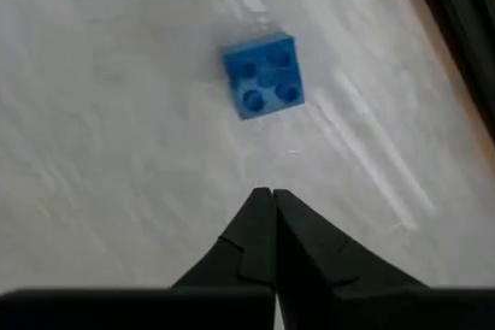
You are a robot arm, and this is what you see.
Tell me if the single blue block located at x=263, y=75 would slide into a 20 millimetres opening without touching the sides. Write 1 for yes and 0 for no.

0

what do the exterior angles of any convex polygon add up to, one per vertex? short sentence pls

They add up to 360 degrees.

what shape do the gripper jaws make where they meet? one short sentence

They taper together into a pointed, roughly triangular shape.

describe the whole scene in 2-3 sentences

A blue toy block with round marks on its face sits on a pale, shiny surface. The black gripper jaws come in from the bottom of the view with their tips together. A brownish edge and a dark area show at the upper right.

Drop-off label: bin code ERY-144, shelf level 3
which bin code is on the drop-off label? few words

Bin code ERY-144

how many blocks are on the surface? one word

One

